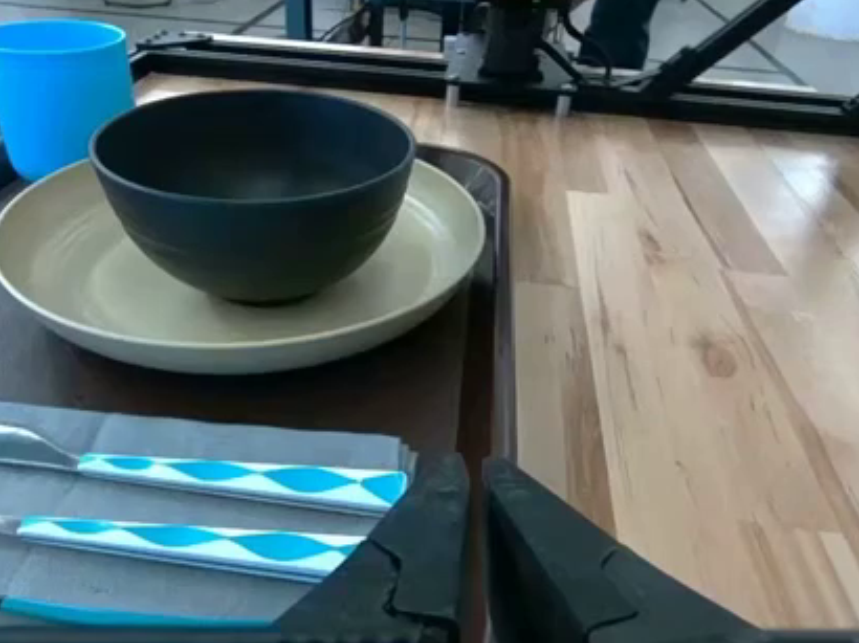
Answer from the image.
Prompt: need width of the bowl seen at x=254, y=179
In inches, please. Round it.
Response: 5 in.

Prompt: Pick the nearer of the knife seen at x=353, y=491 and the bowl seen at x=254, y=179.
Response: The knife.

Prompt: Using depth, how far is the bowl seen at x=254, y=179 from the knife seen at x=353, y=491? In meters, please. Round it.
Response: 0.23 m.

